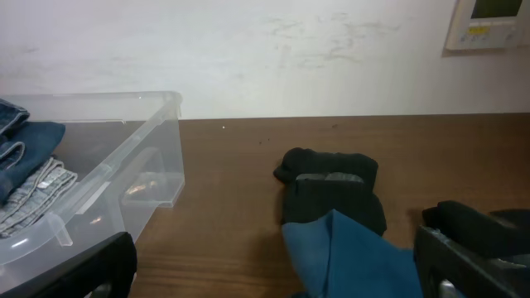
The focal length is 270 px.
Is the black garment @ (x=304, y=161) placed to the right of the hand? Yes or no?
yes
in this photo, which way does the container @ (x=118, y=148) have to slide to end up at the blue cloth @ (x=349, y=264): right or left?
right
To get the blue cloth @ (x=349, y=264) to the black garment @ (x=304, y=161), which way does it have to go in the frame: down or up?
up
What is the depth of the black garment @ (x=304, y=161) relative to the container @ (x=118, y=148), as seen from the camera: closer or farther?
farther
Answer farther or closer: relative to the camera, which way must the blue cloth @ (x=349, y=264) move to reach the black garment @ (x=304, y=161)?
farther
